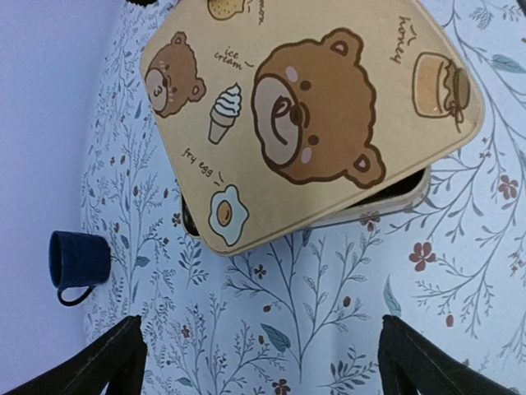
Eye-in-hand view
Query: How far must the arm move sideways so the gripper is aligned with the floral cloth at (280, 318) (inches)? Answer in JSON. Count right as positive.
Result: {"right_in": 0.6}
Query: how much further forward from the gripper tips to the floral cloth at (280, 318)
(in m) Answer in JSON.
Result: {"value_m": 0.090}
